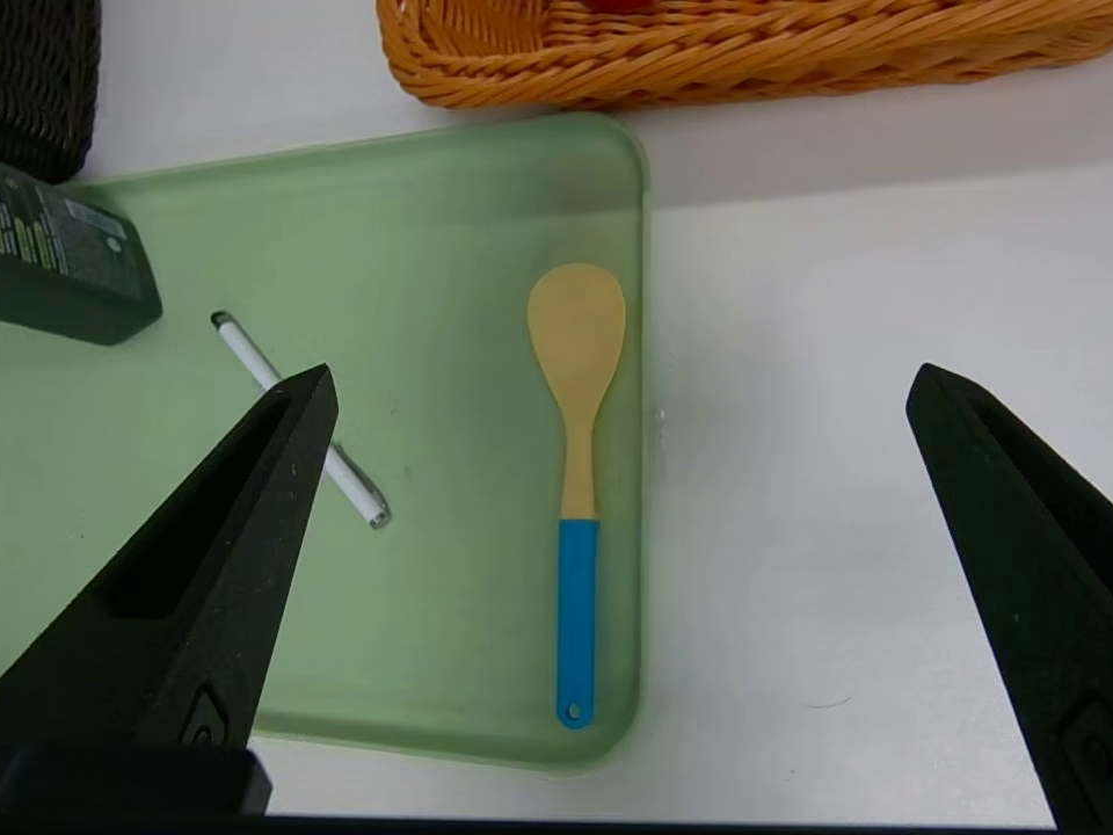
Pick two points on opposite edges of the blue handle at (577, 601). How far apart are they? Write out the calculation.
Actual span ≈ 7.7 cm
Opposite edges: (575, 728), (579, 520)
Span in pixels = √((579 - 575)² + (728 - 520)²) = 208 px
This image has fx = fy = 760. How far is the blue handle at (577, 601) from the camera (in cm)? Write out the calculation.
Distance = focal length × actual span / span in pixels = 760 × 7.7 / 208 = 28.1 cm
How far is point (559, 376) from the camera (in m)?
0.31
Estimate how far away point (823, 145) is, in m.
0.31
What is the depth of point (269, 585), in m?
0.10
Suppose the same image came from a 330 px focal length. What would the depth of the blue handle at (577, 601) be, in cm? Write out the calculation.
Distance = focal length × actual span / span in pixels = 330 × 7.7 / 208 = 12.2 cm
